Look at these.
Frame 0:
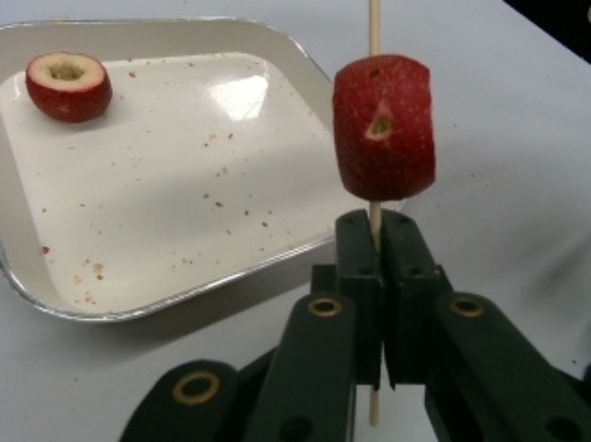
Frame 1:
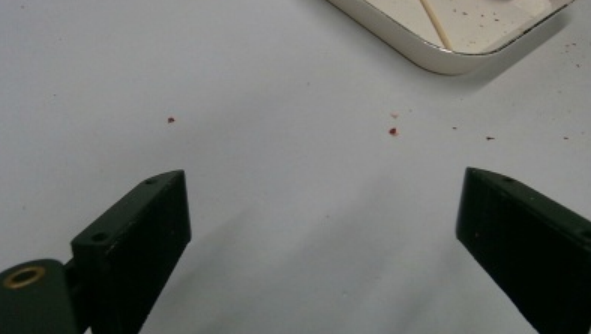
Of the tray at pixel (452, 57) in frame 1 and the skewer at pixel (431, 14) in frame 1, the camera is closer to the tray.
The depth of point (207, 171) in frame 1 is 132 millimeters.
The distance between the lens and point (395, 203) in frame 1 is 132 millimeters.
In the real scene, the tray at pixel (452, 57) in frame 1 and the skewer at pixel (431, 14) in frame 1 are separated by 60 millimeters, point to point.
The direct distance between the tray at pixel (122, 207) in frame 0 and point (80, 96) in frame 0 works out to 48 millimeters.
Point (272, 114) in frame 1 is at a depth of 152 millimeters.
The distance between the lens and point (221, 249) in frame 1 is 116 millimeters.
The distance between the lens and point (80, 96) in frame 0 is 164 millimeters.
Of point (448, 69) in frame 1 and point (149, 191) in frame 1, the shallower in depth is point (149, 191) in frame 1.
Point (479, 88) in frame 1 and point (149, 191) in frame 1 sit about 170 millimeters from each other.
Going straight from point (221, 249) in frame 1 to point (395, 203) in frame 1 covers 70 millimeters.
